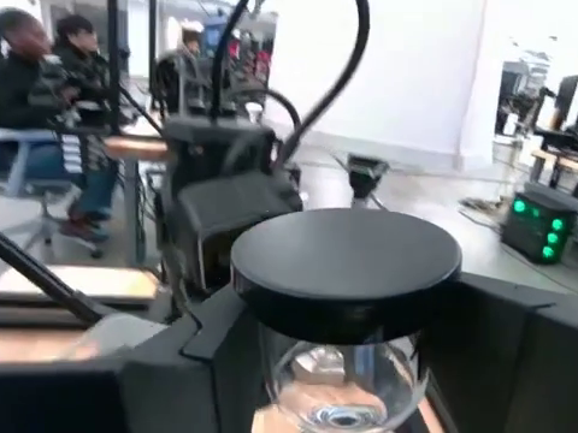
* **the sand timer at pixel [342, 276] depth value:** 0.08 m
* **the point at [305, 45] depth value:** 0.36 m
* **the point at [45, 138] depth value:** 2.04 m
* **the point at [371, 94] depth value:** 0.34 m
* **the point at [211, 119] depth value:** 0.23 m
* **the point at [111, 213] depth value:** 2.58 m
